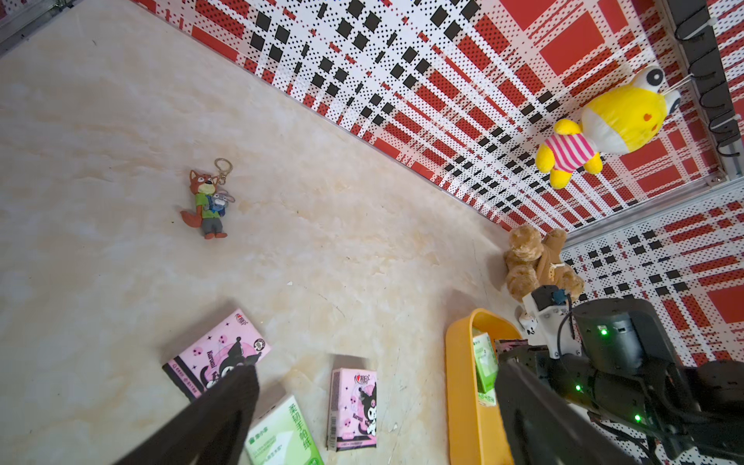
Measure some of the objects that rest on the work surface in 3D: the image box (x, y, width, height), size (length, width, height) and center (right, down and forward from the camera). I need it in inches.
- pink tissue pack: [327, 369, 50, 82], [2.8, 2.2, 0.9], [-1.0, 7.6, 12.2] in
- fox keychain: [181, 158, 54, 82], [4.3, 1.8, 0.9], [-7.6, -1.8, 12.4] in

